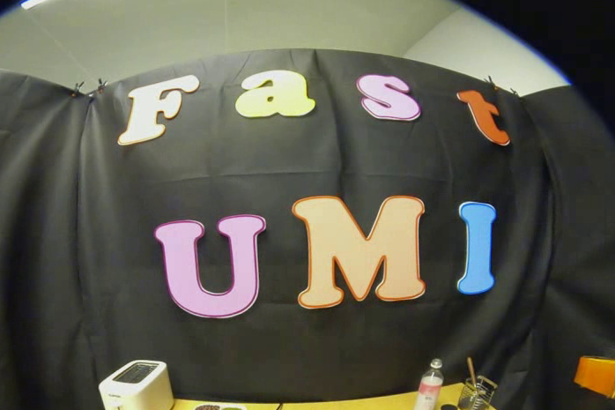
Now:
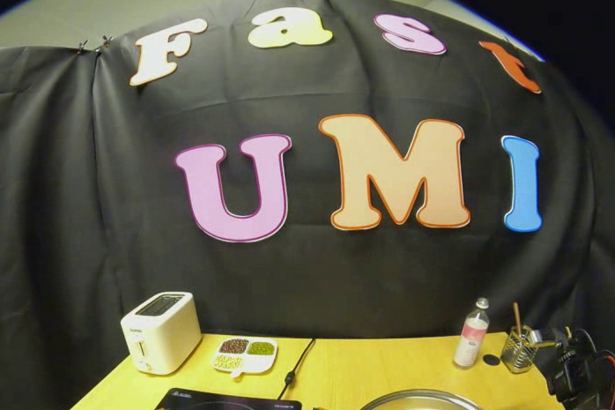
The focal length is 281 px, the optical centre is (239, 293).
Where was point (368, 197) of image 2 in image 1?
[333, 277]
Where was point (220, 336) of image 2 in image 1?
[192, 402]
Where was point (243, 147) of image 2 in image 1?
[221, 226]
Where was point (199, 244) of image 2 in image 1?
[173, 317]
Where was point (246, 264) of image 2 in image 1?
[217, 337]
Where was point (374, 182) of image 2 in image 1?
[339, 262]
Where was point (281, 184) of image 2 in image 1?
[254, 265]
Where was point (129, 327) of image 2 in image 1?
[108, 392]
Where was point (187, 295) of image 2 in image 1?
[161, 365]
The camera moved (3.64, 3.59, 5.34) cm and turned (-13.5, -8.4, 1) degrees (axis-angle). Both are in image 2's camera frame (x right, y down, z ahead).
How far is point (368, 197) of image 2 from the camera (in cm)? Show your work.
Match in image 1: (333, 277)
Lens distortion: too large to triangulate
Depth ≈ 53.1 cm
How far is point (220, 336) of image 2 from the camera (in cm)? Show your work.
Match in image 1: (192, 402)
Lens distortion: too large to triangulate
Depth ≈ 81.2 cm
